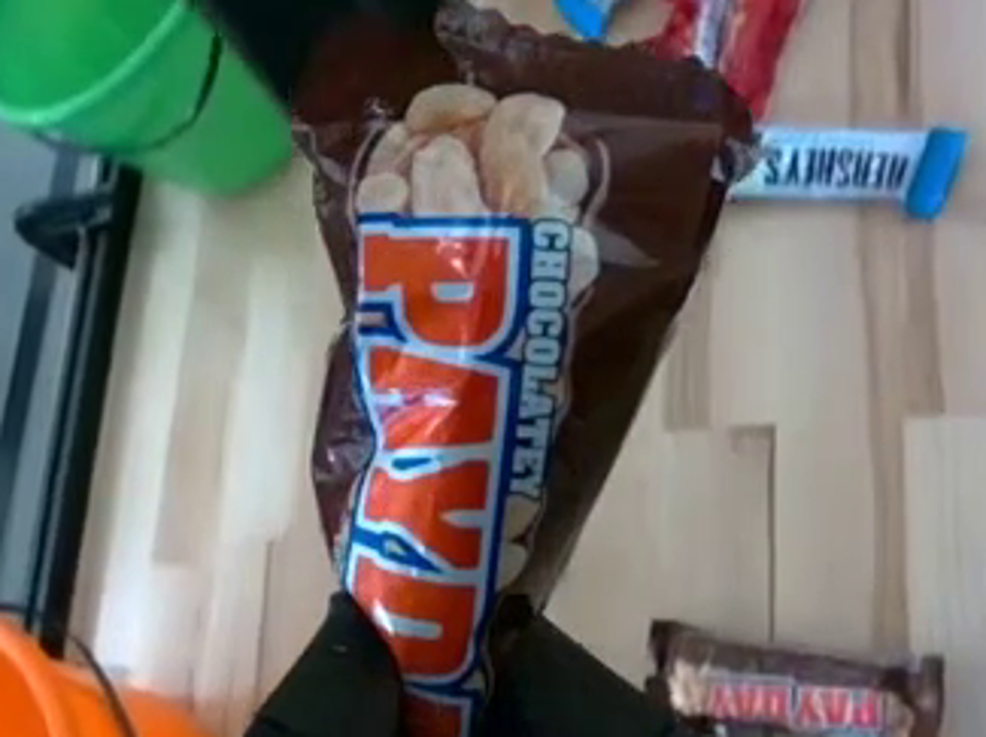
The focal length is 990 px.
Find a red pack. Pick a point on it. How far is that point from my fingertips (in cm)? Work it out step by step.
Where the fingertips would meet: at (439, 642), depth ≈ 11.0 cm
Red pack: at (735, 4), depth ≈ 41.4 cm
Forward = object depth - fingertip depth = 41.4 - 11.0 = 30.4 cm
Right of the fingertips ≈ 15.4 cm
Down from the fingertips ≈ -21.7 cm
Total distance = √(forward² + right² + down²) = √(30.4² + 15.4² + (-21.7)²) = 40.4 cm
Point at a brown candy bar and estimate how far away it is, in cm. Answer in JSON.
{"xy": [863, 705], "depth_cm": 32.6}
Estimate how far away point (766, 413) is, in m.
0.382
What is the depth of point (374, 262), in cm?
7.9
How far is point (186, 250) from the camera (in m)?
0.566
